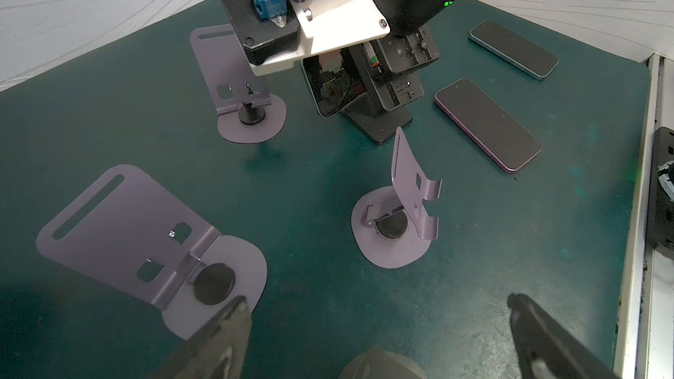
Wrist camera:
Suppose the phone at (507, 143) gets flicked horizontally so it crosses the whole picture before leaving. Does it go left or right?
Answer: left
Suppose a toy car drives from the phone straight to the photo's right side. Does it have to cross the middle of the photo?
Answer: no
